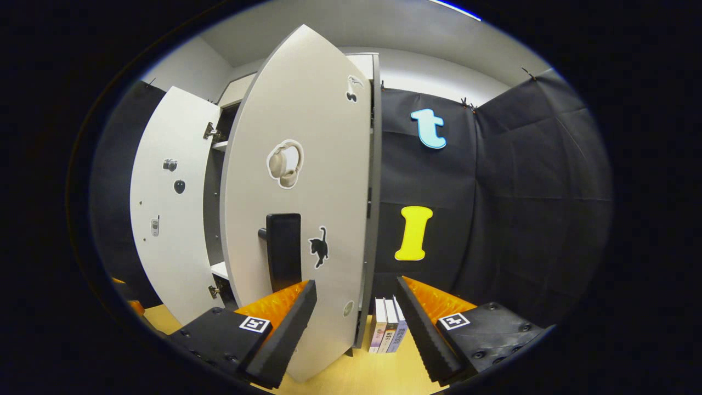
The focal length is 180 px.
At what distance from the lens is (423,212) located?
75.7 cm

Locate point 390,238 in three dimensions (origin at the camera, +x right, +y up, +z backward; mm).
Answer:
(173, -183, -758)

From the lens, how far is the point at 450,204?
2.479 ft

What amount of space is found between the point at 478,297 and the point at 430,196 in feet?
2.107

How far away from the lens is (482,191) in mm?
711

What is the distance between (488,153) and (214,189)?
1.206 meters

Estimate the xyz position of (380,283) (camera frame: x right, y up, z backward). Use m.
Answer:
(0.135, -0.443, -0.754)

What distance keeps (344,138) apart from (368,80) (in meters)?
0.225

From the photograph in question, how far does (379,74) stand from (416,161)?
1.729ft

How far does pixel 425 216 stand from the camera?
0.756 metres

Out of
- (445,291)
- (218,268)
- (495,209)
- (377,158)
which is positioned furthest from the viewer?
(445,291)

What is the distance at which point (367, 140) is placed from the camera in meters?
0.309

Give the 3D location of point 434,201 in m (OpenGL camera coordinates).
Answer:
(0.384, 0.004, -0.758)

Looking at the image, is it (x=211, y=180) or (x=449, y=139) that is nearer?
(x=211, y=180)

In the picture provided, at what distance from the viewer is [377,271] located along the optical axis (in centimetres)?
75.6

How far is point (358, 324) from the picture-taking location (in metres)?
0.324

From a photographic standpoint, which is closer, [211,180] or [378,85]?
[378,85]

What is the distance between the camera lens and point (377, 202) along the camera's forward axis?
1.032 ft

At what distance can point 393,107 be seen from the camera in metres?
0.777

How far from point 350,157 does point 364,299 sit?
0.319 meters

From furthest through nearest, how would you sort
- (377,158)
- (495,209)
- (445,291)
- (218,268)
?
(445,291)
(495,209)
(218,268)
(377,158)

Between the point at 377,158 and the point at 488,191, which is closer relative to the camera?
the point at 377,158

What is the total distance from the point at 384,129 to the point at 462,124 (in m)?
0.495
